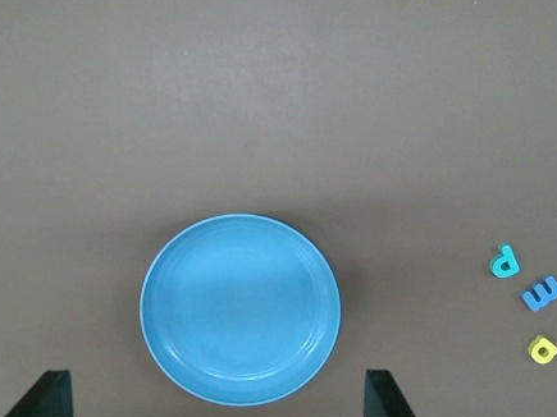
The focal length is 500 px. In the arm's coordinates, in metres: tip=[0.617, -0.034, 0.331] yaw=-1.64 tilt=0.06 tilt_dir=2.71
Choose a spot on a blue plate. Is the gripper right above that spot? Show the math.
Blue plate: at (240, 310)
Going straight down, the gripper lands at: (248, 206)
Gap right in the picture ≈ -0.010 m
Gap up in the picture ≈ -0.107 m
Picture right, in the arm's axes = (cos(yaw), sin(yaw)) = (cos(-1.64), sin(-1.64)) = (-0.069, -0.998)
Picture up, in the arm's axes = (-sin(yaw), cos(yaw)) = (0.998, -0.069)
Move = gap right × picture right + gap up × picture up = -0.010 × (-0.069, -0.998) + (-0.107) × (0.998, -0.069) = (-0.106, 0.017) m
Goal = tip + move = (0.617, -0.034) + (-0.106, 0.017) = (0.511, -0.017) m
Distance to move = √((-0.106)² + 0.017²) = 0.107 m
Lined up (within 0.02 m)? 0.107 ≥ 0.02, so no
